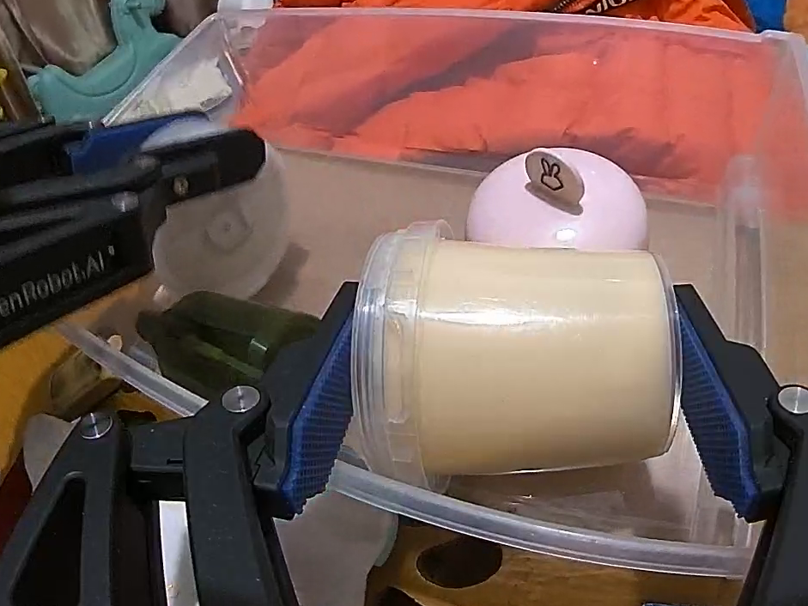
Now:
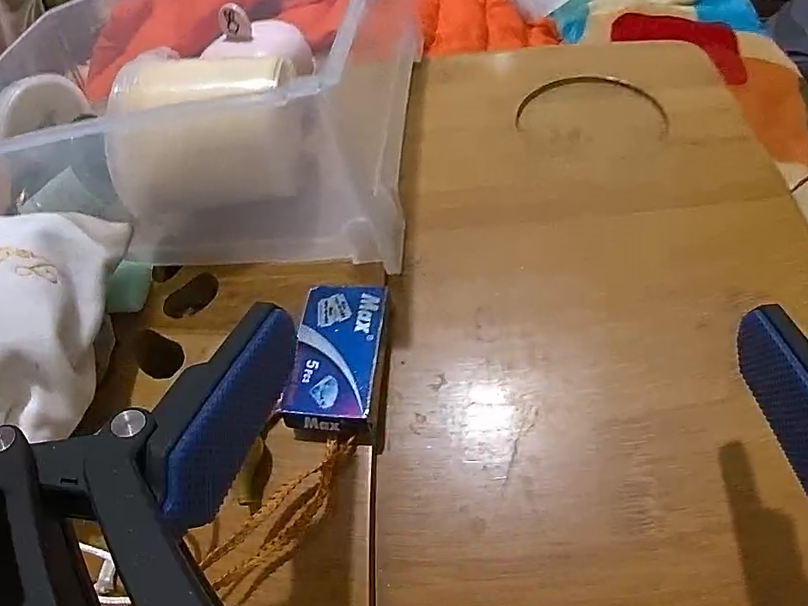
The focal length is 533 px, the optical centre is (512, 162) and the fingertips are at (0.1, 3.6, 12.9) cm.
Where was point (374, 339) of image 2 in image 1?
out of view
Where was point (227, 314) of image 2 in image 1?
[515, 598]
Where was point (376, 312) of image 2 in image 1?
out of view
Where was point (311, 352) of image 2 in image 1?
out of view
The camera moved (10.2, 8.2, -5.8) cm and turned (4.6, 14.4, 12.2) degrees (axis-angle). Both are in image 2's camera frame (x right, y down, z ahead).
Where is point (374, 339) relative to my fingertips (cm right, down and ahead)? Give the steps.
Same point in image 1: out of view, so can't triangulate
Depth ≈ 14.6 cm
Right of the camera ≈ -4.1 cm
Down from the camera ≈ 5.2 cm
From the fingertips = (right, down, depth) - fingertips = (-4.1, 5.2, 14.6) - (0.1, 3.6, 12.9) = (-4.2, 1.6, 1.7) cm
Is that point where the fingertips would close? no
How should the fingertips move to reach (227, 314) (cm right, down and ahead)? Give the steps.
Same point in image 1: (515, 598)
Lens distortion: too large to triangulate
Depth ≈ 16.3 cm
Right of the camera ≈ -10.0 cm
Down from the camera ≈ 5.4 cm
From the fingertips = (right, down, depth) - fingertips = (-10.0, 5.4, 16.3) - (0.1, 3.6, 12.9) = (-10.1, 1.8, 3.4) cm
Is that point where the fingertips would close? no
